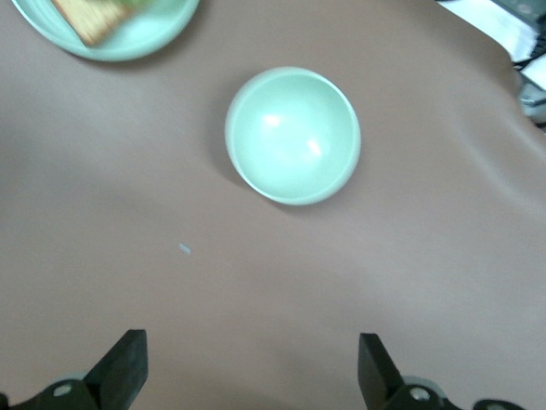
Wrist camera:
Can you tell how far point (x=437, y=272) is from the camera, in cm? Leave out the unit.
45

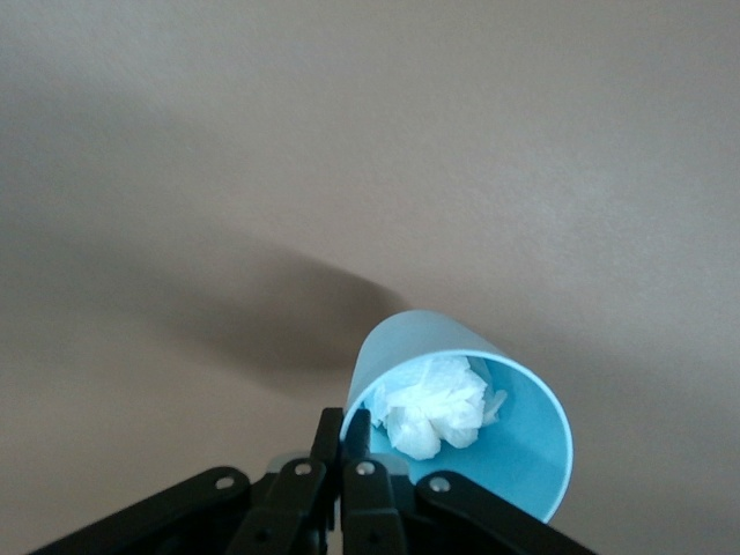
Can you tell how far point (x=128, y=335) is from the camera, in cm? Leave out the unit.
24

